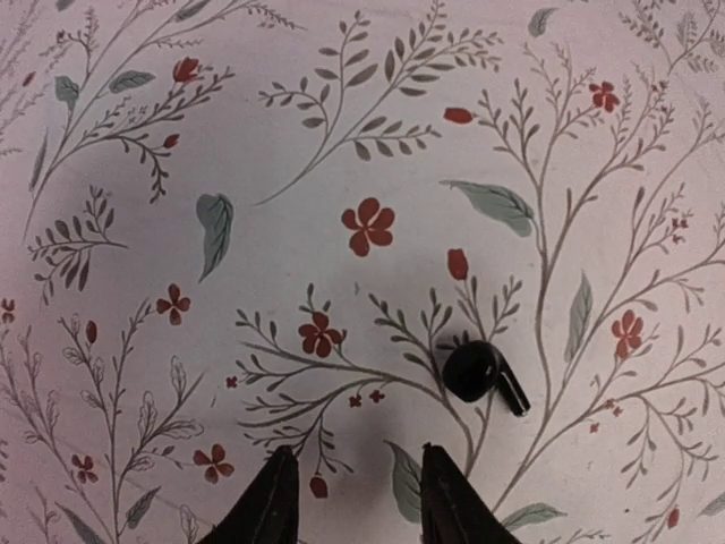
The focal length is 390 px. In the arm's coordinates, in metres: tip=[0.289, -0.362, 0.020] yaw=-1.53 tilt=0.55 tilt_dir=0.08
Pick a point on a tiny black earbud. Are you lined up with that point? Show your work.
Tiny black earbud: pixel (477, 368)
Spot straight below the gripper: (362, 441)
Gap right in the image ≈ 0.032 m
Gap up in the image ≈ 0.024 m
Image right, in the arm's axes = (cos(yaw), sin(yaw)) = (cos(-1.53), sin(-1.53)) = (0.041, -0.999)
Image up, in the arm's axes = (-sin(yaw), cos(yaw)) = (0.999, 0.041)
Move = gap right × image right + gap up × image up = 0.032 × (0.041, -0.999) + 0.024 × (0.999, 0.041) = (0.025, -0.031) m
Goal = tip + move = (0.289, -0.362) + (0.025, -0.031) = (0.314, -0.393) m
Distance to move = √(0.025² + (-0.031)²) = 0.040 m
Lined up (within 0.02 m)? 0.040 ≥ 0.02, so no
